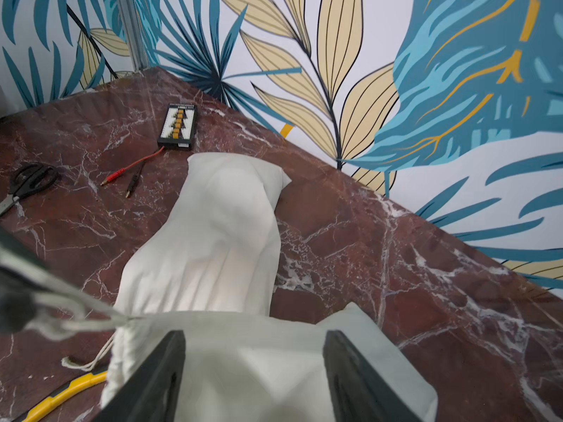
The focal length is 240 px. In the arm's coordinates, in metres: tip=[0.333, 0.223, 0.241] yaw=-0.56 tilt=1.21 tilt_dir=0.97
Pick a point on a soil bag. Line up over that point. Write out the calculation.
Soil bag: pixel (221, 227)
Where the gripper would land: (228, 403)
Offset right in the image ≈ -0.026 m
Offset up in the image ≈ 0.156 m
Image right, in the arm's axes = (cos(yaw), sin(yaw)) = (cos(-0.56), sin(-0.56)) = (0.847, -0.531)
Image up, in the arm's axes = (-sin(yaw), cos(yaw)) = (0.531, 0.847)
Move = offset right × image right + offset up × image up = -0.026 × (0.847, -0.531) + 0.156 × (0.531, 0.847) = (0.061, 0.146) m
Target = tip + move = (0.333, 0.223) + (0.061, 0.146) = (0.394, 0.369) m
Distance to move = √(0.061² + 0.146²) = 0.158 m
Lined up before moving (within 0.02 m)? 0.158 ≥ 0.02, so no
